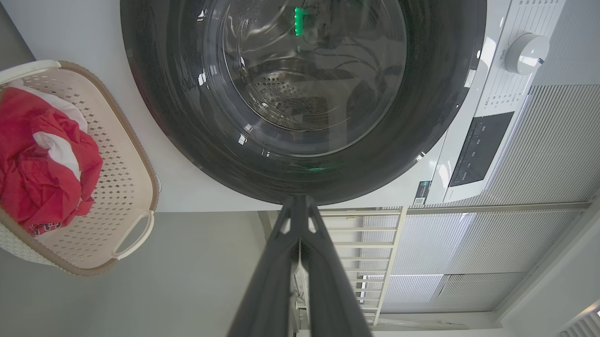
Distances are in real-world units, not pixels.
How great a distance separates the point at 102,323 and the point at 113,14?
2.156 ft

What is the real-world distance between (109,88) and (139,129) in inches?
3.05

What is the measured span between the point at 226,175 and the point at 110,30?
0.28 metres

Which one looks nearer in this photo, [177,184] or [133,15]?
[133,15]

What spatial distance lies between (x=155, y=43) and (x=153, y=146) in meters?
0.18

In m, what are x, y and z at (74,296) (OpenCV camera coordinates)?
(-0.480, 0.272, 0.451)

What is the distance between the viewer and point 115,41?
1.151 ft

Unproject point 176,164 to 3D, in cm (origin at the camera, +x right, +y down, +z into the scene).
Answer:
(-24.3, -0.6, 45.3)

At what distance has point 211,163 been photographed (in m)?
0.43

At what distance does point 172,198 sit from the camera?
19.14 inches

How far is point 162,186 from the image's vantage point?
47.3cm

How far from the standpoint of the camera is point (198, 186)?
0.48m

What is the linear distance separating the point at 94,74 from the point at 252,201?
0.35 meters

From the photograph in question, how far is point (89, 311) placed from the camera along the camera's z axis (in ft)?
1.58

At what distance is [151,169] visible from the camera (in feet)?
1.48

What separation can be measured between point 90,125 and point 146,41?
0.19 meters

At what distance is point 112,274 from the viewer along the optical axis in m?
0.55

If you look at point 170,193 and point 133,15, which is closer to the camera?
point 133,15

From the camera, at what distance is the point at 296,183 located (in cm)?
45.1

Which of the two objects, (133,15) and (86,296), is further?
(86,296)

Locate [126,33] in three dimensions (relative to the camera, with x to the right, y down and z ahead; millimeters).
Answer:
(-240, -188, 319)
